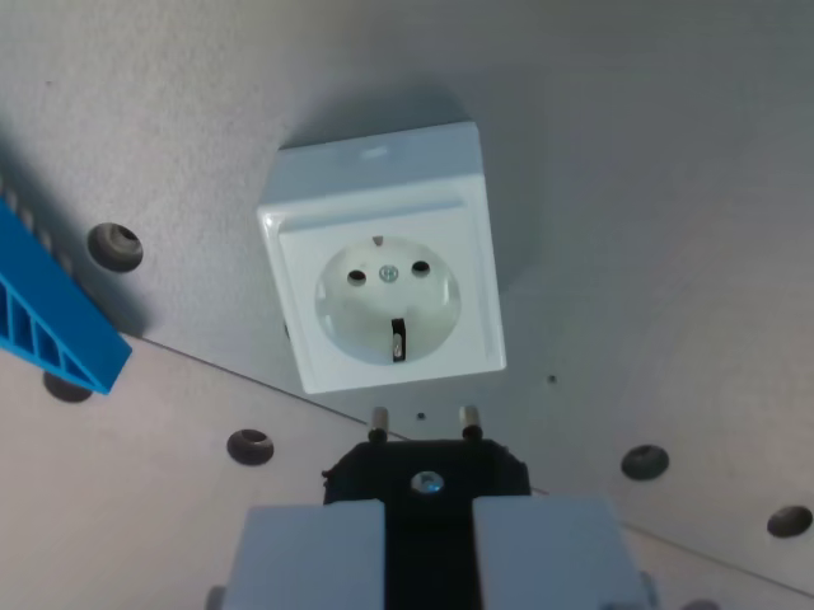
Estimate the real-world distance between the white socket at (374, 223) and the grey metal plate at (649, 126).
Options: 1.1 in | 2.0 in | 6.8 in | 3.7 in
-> 3.7 in
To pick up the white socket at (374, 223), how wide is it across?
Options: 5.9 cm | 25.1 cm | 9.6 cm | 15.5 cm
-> 5.9 cm
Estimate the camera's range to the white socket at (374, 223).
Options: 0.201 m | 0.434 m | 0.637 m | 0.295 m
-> 0.201 m
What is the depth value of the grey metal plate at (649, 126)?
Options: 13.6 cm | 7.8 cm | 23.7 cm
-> 23.7 cm
